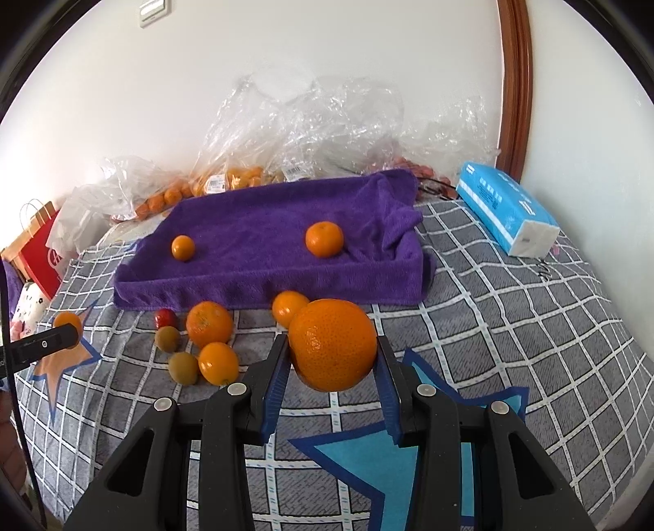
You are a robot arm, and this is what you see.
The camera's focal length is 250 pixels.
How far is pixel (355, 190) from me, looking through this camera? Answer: 13.7 inches
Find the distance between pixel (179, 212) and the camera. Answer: 13.0 inches
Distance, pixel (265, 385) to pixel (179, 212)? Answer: 14.2 inches
